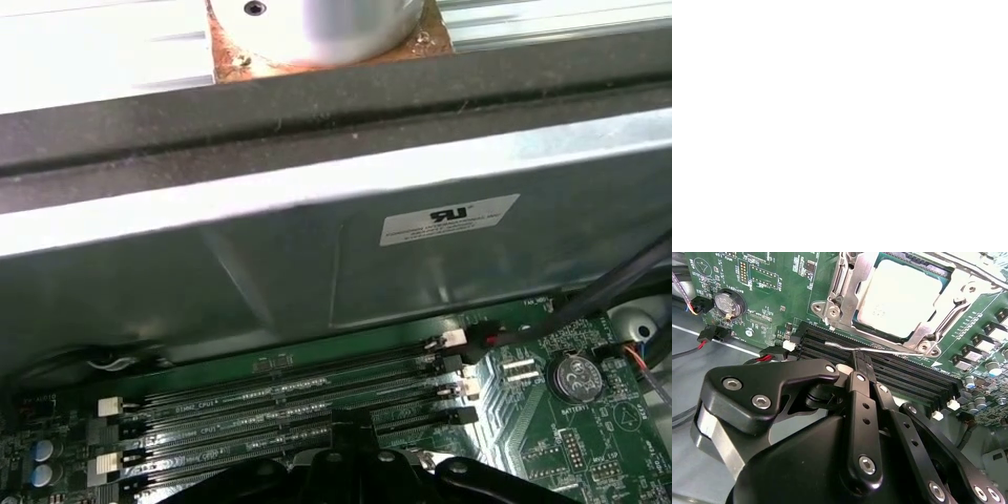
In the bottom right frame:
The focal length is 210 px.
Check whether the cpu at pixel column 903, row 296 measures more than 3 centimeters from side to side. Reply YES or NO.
YES.
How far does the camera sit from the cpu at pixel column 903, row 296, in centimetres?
12
